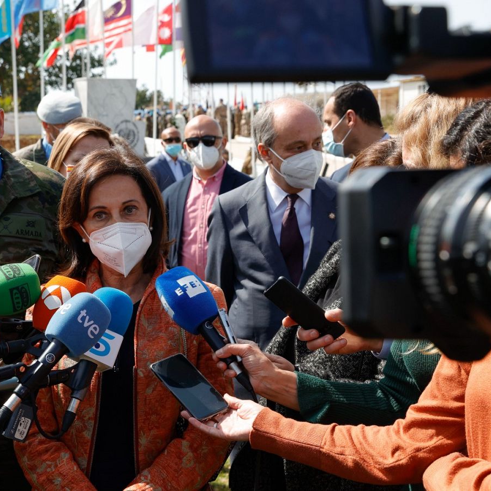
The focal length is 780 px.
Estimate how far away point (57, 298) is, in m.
2.600
